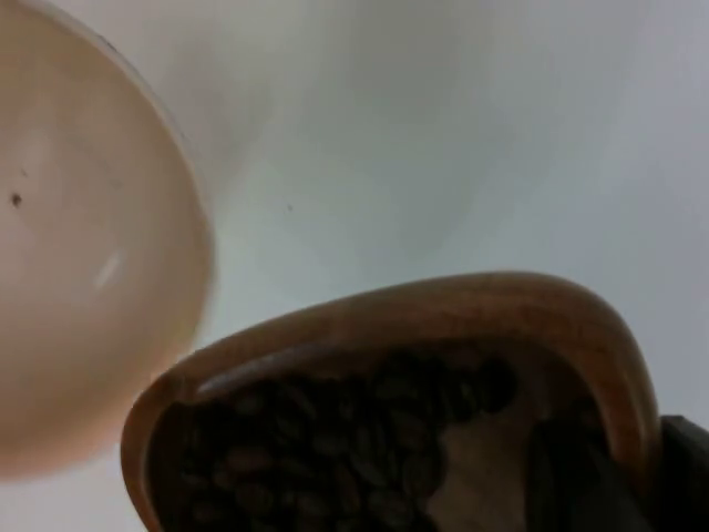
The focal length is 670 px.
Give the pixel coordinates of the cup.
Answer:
[388,321]

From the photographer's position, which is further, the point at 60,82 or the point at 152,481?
the point at 60,82

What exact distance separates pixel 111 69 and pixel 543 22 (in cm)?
21.1

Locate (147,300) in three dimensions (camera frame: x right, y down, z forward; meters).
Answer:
(-0.102, 0.008, 0.338)

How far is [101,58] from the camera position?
12.84 inches

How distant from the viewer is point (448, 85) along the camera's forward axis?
1.103ft

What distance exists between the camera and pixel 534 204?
34.4 cm

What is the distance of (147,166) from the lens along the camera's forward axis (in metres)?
0.332

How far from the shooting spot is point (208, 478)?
129 mm

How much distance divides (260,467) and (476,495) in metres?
0.041

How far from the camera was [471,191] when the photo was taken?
13.47 inches

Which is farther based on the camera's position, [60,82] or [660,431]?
[60,82]

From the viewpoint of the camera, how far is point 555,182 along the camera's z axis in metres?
0.344

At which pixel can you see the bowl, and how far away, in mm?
(89,255), 334 mm

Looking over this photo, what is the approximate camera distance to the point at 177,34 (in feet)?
1.074

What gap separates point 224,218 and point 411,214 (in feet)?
0.309

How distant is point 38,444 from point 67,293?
7.9 centimetres

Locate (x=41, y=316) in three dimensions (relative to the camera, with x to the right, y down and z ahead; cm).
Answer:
(-15.3, 1.5, 33.5)
